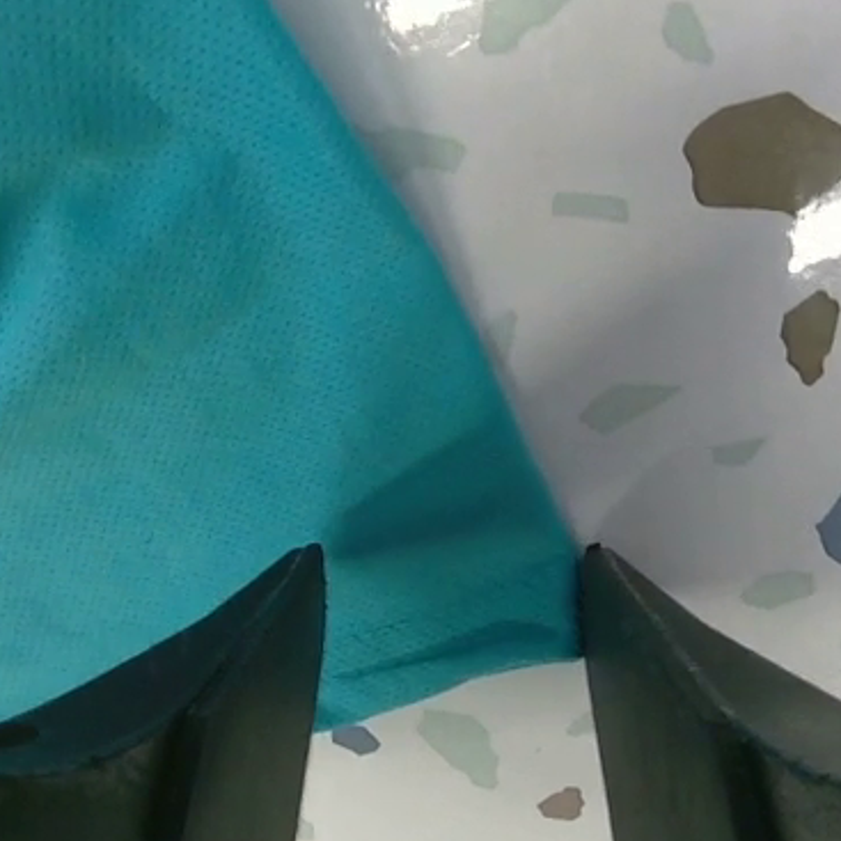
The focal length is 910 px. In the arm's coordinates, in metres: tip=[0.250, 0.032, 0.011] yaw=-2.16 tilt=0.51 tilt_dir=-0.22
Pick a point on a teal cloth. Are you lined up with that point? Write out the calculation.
Teal cloth: at (83, 324)
Going straight down, the gripper lands at: (452, 571)
Gap right in the picture ≈ -0.051 m
Gap up in the picture ≈ 0.043 m
Picture right, in the arm's axes = (cos(yaw), sin(yaw)) = (cos(-2.16), sin(-2.16)) = (-0.556, -0.831)
Picture up, in the arm's axes = (-sin(yaw), cos(yaw)) = (0.831, -0.556)
Move = gap right × picture right + gap up × picture up = -0.051 × (-0.556, -0.831) + 0.043 × (0.831, -0.556) = (0.064, 0.018) m
Target = tip + move = (0.250, 0.032) + (0.064, 0.018) = (0.314, 0.050) m
Length of the move = √(0.064² + 0.018²) = 0.066 m
Lined up (within 0.02 m)? 0.066 ≥ 0.02, so no
